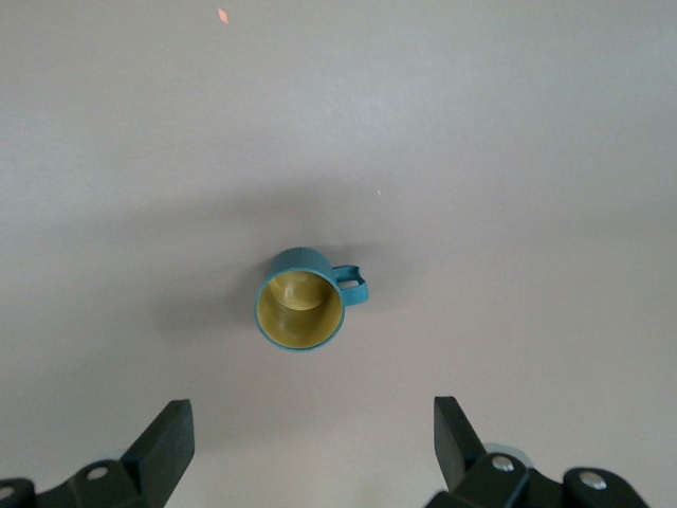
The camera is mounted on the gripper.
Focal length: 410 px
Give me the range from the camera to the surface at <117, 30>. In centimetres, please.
38.9
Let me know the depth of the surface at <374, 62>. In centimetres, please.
41.1
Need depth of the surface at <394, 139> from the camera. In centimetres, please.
43.1
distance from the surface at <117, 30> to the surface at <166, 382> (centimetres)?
38.0
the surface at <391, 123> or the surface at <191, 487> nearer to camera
surface at <391, 123>
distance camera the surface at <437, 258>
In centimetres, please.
46.8
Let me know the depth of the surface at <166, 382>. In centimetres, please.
48.6
